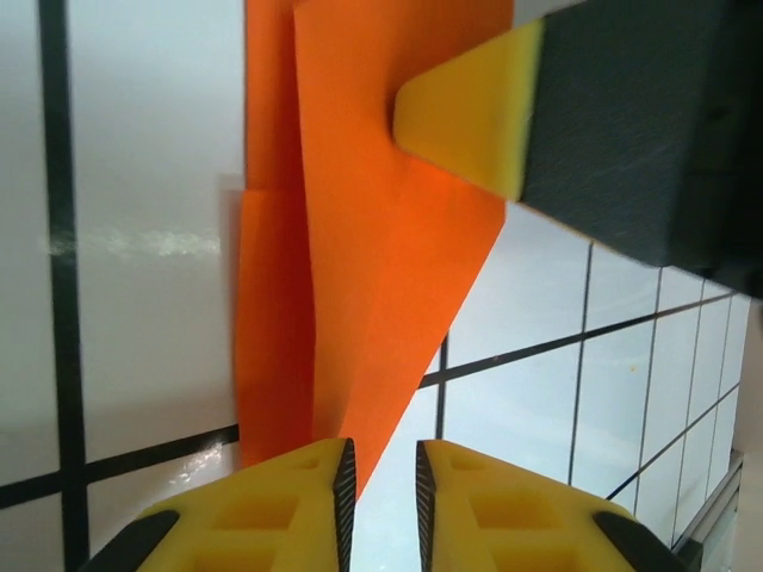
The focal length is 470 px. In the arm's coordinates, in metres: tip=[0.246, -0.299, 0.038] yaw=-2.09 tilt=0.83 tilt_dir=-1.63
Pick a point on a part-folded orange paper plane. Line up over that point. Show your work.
Part-folded orange paper plane: pixel (366, 243)
Spot straight below the gripper: (305, 420)
Error right in the picture ≈ 0.018 m
Error up in the picture ≈ 0.043 m
Picture right, in the arm's axes = (cos(yaw), sin(yaw)) = (cos(-2.09), sin(-2.09)) = (-0.496, -0.868)
Picture up, in the arm's axes = (-sin(yaw), cos(yaw)) = (0.868, -0.496)
Move = error right × picture right + error up × picture up = 0.018 × (-0.496, -0.868) + 0.043 × (0.868, -0.496) = (0.028, -0.037) m
Goal = tip + move = (0.246, -0.299) + (0.028, -0.037) = (0.274, -0.336) m
Distance to move = √(0.028² + (-0.037)²) = 0.046 m
Lined up before the move (within 0.02 m)? 0.046 ≥ 0.02, so no
